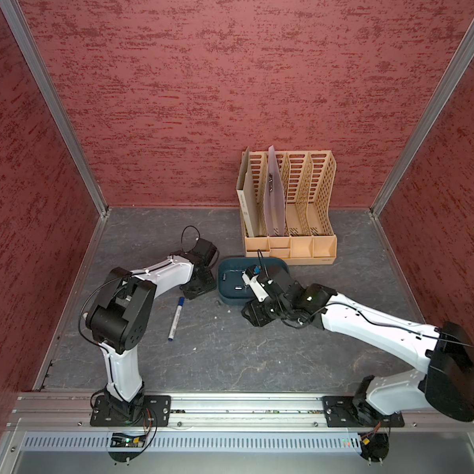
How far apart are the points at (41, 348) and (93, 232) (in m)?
0.490
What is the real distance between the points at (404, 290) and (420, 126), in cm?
56.4
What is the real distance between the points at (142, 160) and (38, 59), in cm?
40.6
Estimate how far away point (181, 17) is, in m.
0.734
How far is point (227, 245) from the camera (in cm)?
110.2
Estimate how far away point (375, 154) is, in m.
1.067
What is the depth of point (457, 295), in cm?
83.5
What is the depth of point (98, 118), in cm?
95.9
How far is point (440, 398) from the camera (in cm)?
44.3
